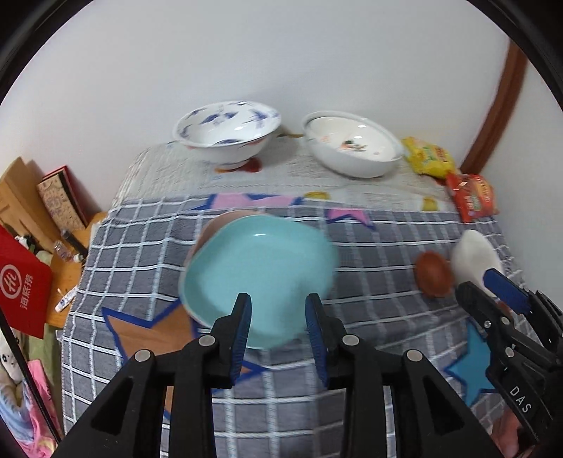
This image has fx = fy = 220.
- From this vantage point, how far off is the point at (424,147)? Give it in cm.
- 38.8 centimeters
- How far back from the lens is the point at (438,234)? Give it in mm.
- 314 millimeters
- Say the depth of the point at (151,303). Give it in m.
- 0.209 meters
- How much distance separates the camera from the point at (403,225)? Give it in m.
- 0.317 meters
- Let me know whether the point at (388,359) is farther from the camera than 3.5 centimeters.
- yes
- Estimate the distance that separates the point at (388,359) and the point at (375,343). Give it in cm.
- 16.8 centimeters
